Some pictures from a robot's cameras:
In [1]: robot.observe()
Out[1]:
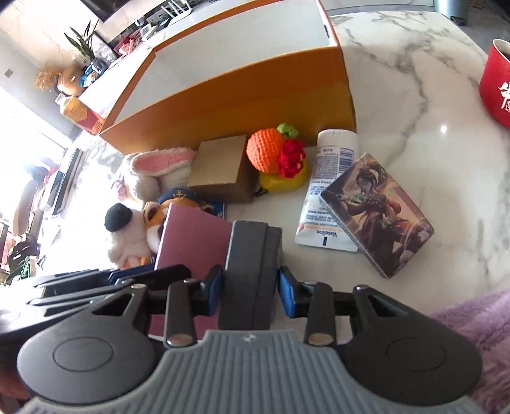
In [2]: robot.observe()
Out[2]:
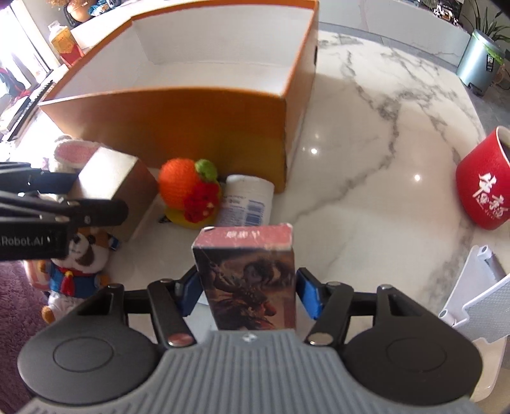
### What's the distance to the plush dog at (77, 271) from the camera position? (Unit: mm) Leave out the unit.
163

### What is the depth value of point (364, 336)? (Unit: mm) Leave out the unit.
55

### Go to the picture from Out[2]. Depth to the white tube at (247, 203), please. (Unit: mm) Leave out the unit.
195

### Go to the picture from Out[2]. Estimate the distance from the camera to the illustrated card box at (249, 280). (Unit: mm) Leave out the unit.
112

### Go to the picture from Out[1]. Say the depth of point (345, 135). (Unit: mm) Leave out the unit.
203

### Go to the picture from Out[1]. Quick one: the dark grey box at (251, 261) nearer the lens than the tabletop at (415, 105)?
yes

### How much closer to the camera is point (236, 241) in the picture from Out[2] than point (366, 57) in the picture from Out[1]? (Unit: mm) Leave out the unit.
159

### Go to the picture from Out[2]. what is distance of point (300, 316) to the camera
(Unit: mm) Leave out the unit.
160

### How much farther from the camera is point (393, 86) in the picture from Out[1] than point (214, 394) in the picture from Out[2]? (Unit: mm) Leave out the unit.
193

